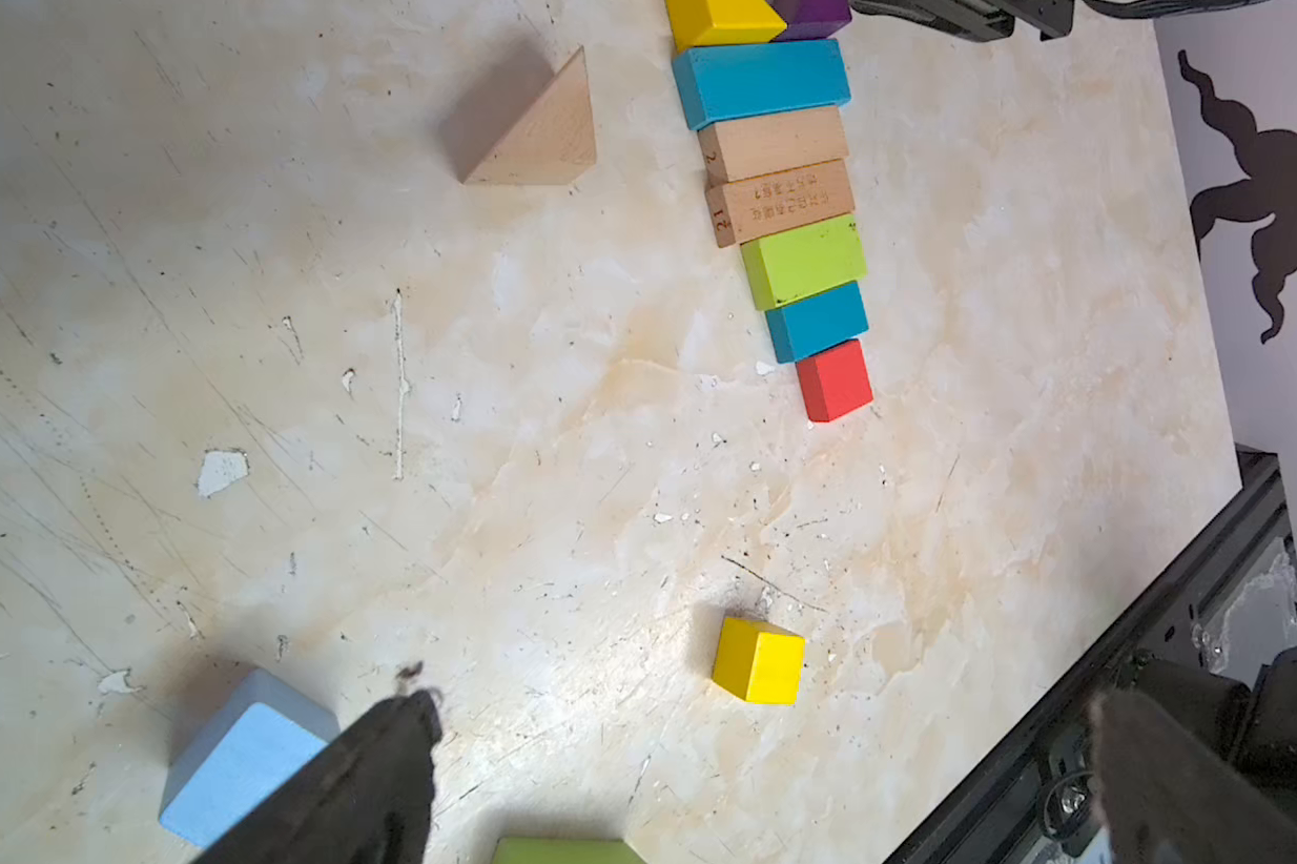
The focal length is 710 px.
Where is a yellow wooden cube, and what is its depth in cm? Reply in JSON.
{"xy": [755, 648], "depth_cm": 28.0}
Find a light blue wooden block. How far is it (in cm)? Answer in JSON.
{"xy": [768, 79], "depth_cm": 31.7}
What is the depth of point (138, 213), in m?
0.20
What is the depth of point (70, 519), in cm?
18.5
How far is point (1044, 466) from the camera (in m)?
0.45
